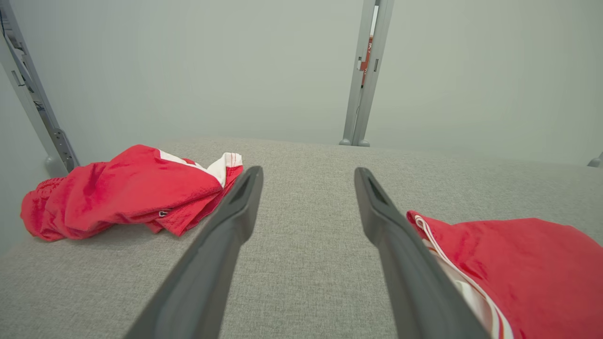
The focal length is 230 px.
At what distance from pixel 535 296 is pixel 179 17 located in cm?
84.0

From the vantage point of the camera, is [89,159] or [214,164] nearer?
[214,164]

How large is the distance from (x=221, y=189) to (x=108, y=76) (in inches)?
27.89

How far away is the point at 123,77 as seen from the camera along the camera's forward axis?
682 millimetres

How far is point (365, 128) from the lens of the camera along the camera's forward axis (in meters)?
0.77

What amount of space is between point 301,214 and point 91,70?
0.82 m

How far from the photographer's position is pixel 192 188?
0.25 metres

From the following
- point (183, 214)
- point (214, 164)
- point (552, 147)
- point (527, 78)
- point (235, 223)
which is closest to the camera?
point (235, 223)

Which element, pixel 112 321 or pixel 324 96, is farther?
pixel 324 96

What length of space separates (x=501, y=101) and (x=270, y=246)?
34.38 inches

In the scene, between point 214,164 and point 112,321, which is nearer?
point 112,321

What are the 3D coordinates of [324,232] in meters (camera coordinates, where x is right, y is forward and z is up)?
(0.025, 0.249, -0.077)

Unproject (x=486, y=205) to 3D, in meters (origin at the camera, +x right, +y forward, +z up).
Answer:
(0.249, 0.301, -0.059)

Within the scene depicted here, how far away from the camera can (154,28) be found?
2.031ft

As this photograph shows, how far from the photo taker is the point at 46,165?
56.6 cm

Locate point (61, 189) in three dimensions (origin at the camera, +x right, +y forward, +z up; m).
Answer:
(-0.268, 0.245, -0.031)

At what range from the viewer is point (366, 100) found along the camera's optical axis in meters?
0.72

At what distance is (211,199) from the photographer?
262 millimetres

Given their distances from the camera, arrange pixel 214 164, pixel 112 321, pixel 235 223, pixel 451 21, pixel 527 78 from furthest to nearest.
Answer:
pixel 527 78 → pixel 451 21 → pixel 214 164 → pixel 112 321 → pixel 235 223

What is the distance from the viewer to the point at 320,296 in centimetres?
19.4

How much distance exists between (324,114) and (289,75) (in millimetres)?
164

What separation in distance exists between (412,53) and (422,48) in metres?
0.03

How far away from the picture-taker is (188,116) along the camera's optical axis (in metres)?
0.75
